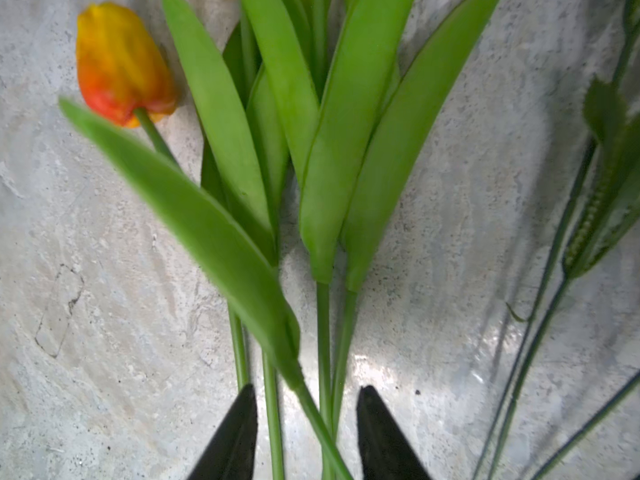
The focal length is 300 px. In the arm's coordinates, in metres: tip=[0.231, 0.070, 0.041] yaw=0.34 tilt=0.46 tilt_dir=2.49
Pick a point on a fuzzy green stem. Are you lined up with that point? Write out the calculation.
Fuzzy green stem: at (625, 389)
Spot straight below the gripper: (326, 353)
Gap right in the image ≈ 0.106 m
Gap up in the image ≈ -0.003 m
Image right, in the arm's axes = (cos(yaw), sin(yaw)) = (cos(0.34), sin(0.34)) = (0.943, 0.333)
Image up, in the arm's axes = (-sin(yaw), cos(yaw)) = (-0.333, 0.943)
Move = gap right × image right + gap up × image up = 0.106 × (0.943, 0.333) + (-0.003) × (-0.333, 0.943) = (0.101, 0.032) m
Goal = tip + move = (0.231, 0.070) + (0.101, 0.032) = (0.332, 0.102) m
Distance to move = √(0.101² + 0.032²) = 0.106 m
Lined up (within 0.02 m)? 0.106 ≥ 0.02, so no
